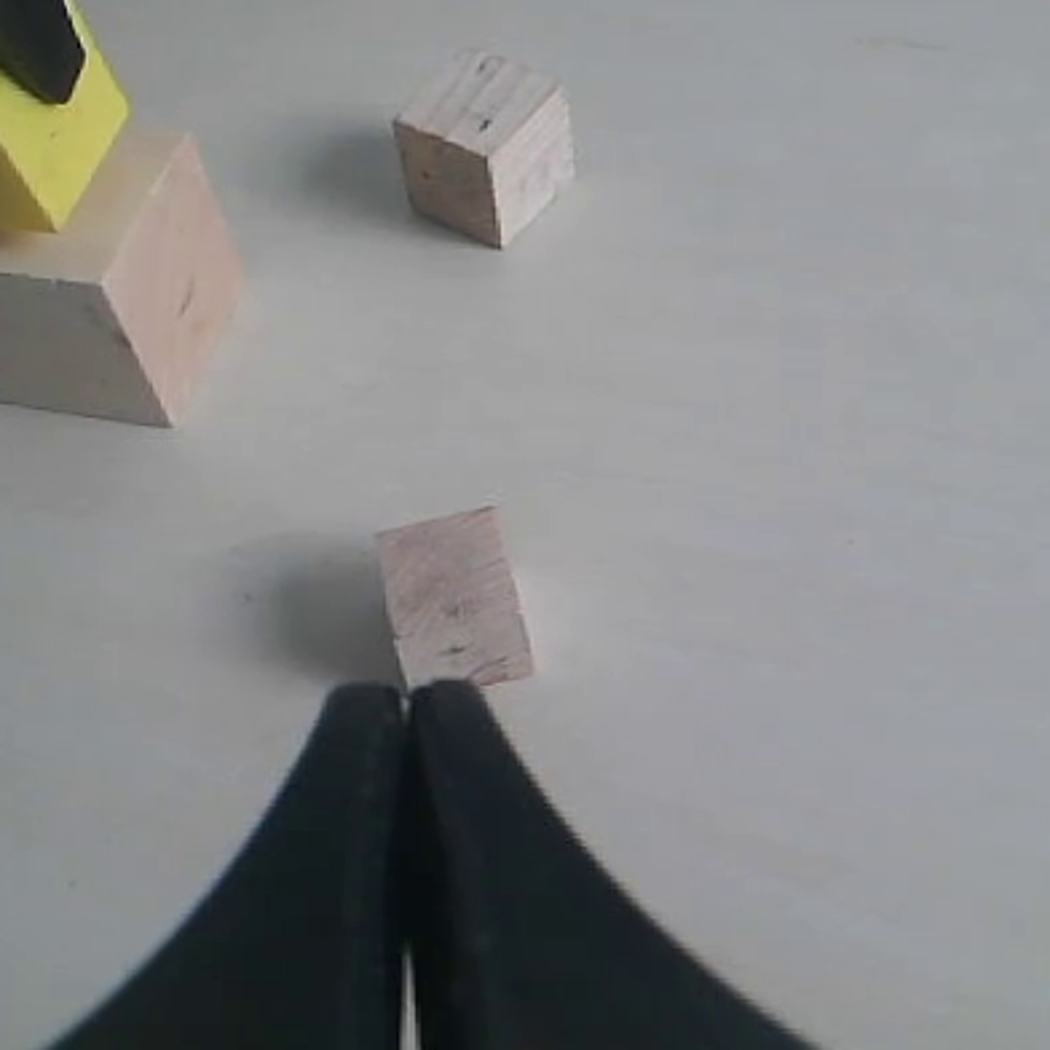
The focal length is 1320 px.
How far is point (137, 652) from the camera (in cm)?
44.2
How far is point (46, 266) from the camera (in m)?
0.449
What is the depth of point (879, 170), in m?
0.517
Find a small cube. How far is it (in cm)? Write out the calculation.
Pixel: (486, 132)
Opposite edges: (422, 212), (550, 79)
Apparent size = √((550 − 422)² + (212 − 79)²) = 185 px
Real size ≈ 7.4 cm
Depth = focal length × real size / apparent size = 1320 × 7.4 / 185 = 52.8 cm
